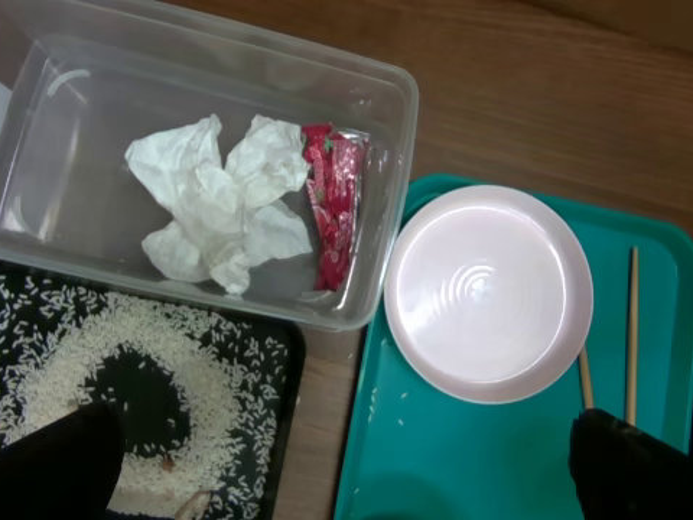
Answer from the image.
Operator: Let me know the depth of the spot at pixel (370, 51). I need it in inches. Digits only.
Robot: 17.1
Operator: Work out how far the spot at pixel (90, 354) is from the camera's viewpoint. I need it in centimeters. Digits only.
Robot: 37.6
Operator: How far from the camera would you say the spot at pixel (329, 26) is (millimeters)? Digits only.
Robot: 433
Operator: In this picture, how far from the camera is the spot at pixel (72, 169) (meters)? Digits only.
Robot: 0.389
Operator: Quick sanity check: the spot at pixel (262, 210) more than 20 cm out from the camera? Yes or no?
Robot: Yes.
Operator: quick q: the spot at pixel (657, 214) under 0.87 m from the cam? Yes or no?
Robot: Yes.
